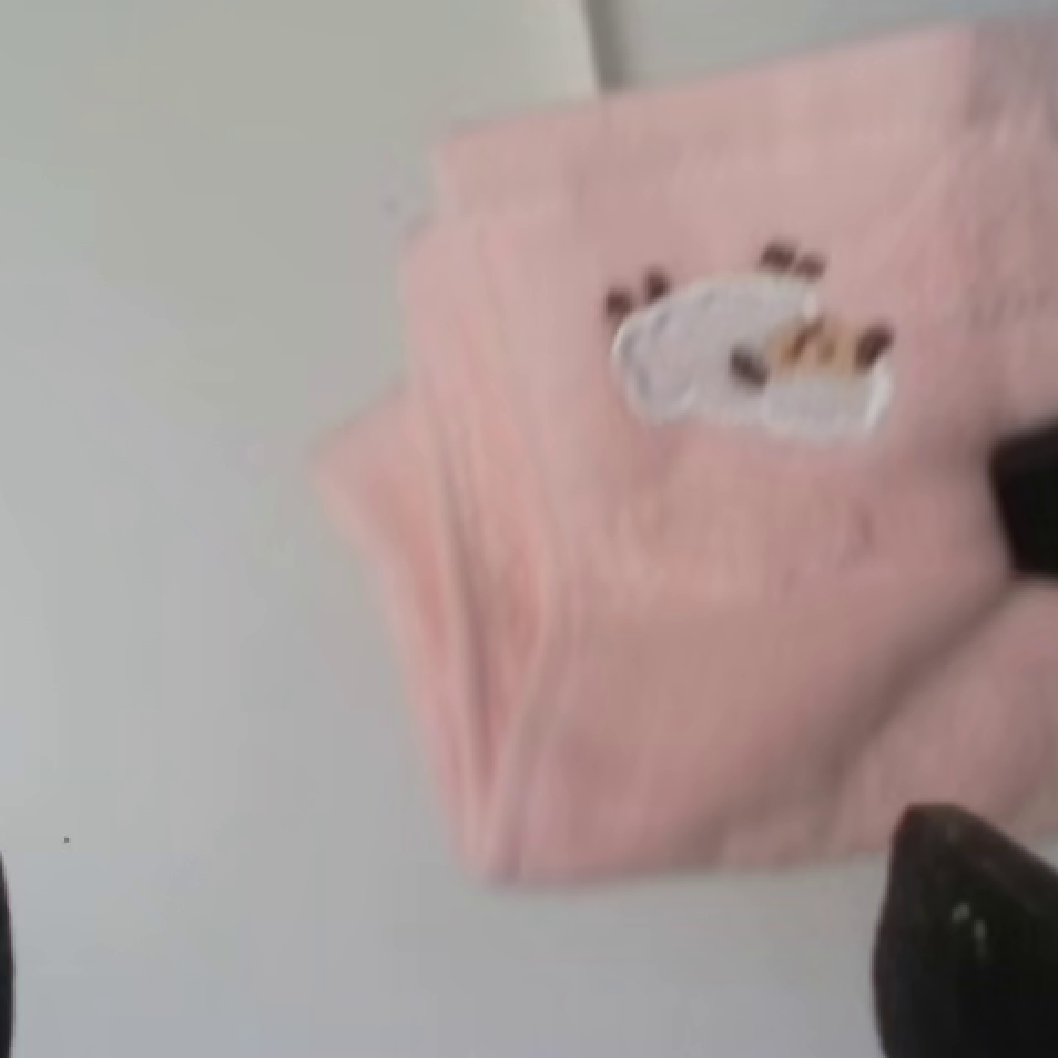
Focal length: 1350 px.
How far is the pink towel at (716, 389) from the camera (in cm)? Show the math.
Real span ≈ 19.8 cm
Edge pixels: (692, 90), (755, 863)
Span in the image = √((755 - 692)² + (863 - 90)²) = 776 px
Depth = focal length × real span / span in the image = 1350 × 19.8 / 776 = 34.4 cm
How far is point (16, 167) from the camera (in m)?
0.36
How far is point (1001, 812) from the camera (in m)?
0.34
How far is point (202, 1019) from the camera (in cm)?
36.1
